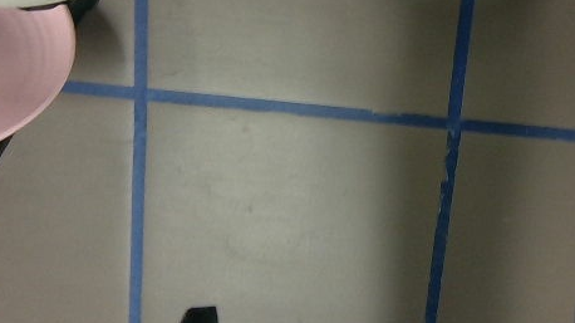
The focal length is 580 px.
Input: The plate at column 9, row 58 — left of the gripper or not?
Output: yep
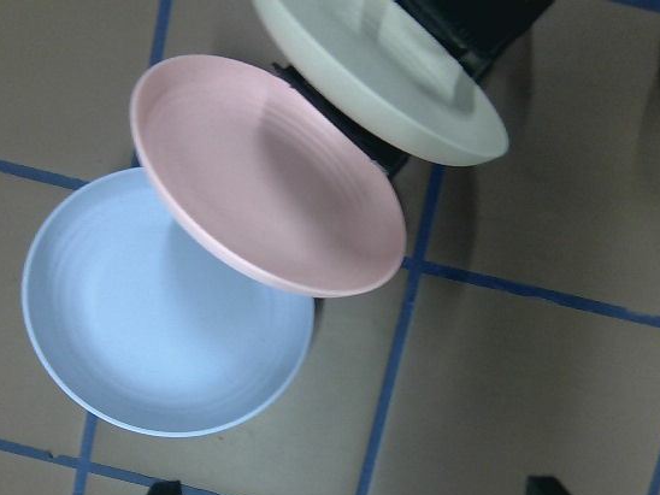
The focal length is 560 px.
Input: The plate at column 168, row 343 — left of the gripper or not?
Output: yep
